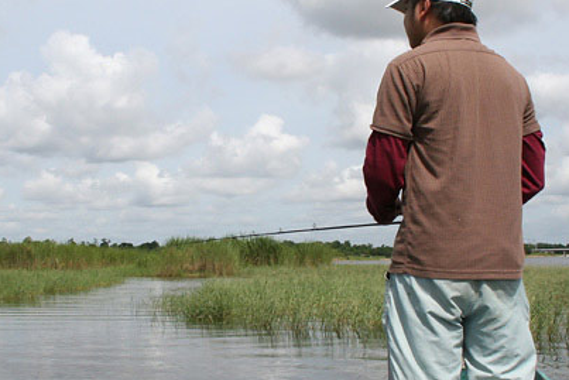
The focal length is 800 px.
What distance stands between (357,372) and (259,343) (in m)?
2.51

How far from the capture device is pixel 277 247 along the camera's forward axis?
30.2 meters

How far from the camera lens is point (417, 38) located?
10.7 ft

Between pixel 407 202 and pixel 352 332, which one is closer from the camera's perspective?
pixel 407 202

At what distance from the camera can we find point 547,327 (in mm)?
11168

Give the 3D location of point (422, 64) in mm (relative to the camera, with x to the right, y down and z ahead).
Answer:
(489, -447, 2935)

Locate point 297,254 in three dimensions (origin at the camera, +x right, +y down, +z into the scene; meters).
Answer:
(0.45, 2.44, 29.92)

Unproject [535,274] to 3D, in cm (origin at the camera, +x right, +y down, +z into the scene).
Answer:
(615, 211, 2036)

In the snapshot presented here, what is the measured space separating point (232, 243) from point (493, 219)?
1001 inches

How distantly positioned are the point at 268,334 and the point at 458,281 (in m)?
9.05

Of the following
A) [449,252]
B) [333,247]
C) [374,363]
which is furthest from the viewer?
[333,247]

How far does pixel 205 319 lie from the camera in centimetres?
1362

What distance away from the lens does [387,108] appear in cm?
294

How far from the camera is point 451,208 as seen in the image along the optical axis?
2.88 meters

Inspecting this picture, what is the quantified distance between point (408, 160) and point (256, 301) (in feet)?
34.8

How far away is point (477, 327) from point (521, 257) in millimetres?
298

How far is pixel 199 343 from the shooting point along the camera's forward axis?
35.2 feet

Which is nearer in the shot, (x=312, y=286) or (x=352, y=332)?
(x=352, y=332)

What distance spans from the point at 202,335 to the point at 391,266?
29.7 ft

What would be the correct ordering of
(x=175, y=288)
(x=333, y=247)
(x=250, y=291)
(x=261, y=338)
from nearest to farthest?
(x=261, y=338) → (x=250, y=291) → (x=175, y=288) → (x=333, y=247)

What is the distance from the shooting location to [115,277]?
91.3ft

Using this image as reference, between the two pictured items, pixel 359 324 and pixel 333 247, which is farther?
pixel 333 247

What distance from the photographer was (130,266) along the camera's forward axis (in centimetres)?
3558
